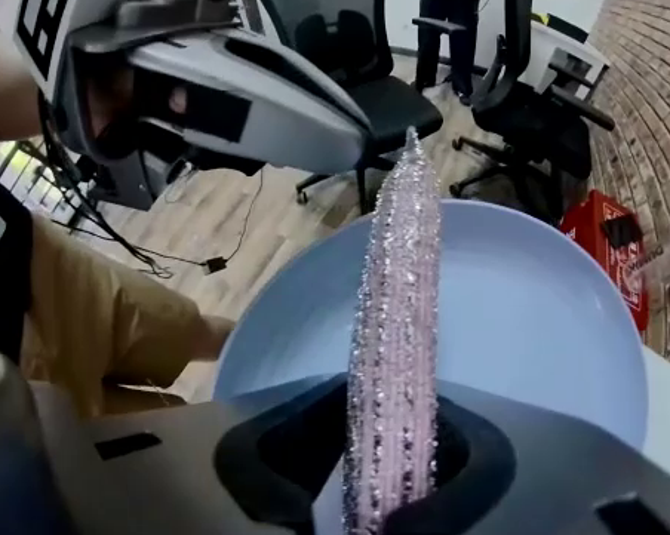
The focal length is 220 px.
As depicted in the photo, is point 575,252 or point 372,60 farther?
point 372,60

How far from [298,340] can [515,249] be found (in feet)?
0.464

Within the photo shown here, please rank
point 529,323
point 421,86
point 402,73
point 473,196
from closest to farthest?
point 529,323 → point 421,86 → point 473,196 → point 402,73

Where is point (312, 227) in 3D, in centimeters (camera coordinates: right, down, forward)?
(-11.3, -19.2, 108.2)

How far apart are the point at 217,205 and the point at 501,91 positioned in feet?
4.985

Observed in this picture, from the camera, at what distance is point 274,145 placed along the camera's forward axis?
0.082m

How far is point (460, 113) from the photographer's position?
1.351 meters

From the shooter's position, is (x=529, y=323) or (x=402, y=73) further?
(x=402, y=73)

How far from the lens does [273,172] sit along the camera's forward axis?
129.0 centimetres

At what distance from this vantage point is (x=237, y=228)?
1.170 metres

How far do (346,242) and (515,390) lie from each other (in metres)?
0.142

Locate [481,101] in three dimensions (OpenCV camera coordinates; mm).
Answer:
(576, -693, 670)

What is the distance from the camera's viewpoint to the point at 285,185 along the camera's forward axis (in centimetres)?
122.6

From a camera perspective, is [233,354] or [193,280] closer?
[233,354]

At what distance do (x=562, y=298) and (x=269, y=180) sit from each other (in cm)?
139.4

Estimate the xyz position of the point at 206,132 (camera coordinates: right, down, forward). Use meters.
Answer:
(-0.051, -0.051, 0.075)

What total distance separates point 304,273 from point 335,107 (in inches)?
3.25

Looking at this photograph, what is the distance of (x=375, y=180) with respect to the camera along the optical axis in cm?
120.0

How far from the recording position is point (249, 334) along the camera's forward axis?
0.108 metres

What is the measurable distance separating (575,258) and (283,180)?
1338 millimetres

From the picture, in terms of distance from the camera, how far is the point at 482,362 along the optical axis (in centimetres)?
11.6

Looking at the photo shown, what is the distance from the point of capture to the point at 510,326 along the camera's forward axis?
115 millimetres

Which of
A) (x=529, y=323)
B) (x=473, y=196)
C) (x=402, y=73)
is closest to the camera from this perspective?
(x=529, y=323)
